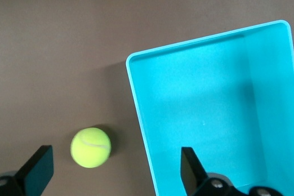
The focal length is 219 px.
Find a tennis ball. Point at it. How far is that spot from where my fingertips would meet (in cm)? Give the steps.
Where the fingertips would meet: pixel (119, 151), depth: about 16.4 cm
Tennis ball: pixel (90, 148), depth: about 36.3 cm
Ahead = object depth - fingertip depth = 36.3 - 16.4 = 19.9 cm
Right of the fingertips: about -6.1 cm
Down from the fingertips: about 6.7 cm
Straight-line distance = sqrt(ahead^2 + right^2 + down^2) = sqrt(19.9^2 + (-6.1)^2 + 6.7^2) = 21.9 cm
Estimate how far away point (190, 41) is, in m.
0.30
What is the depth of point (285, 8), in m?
0.41
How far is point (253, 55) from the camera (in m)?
0.40
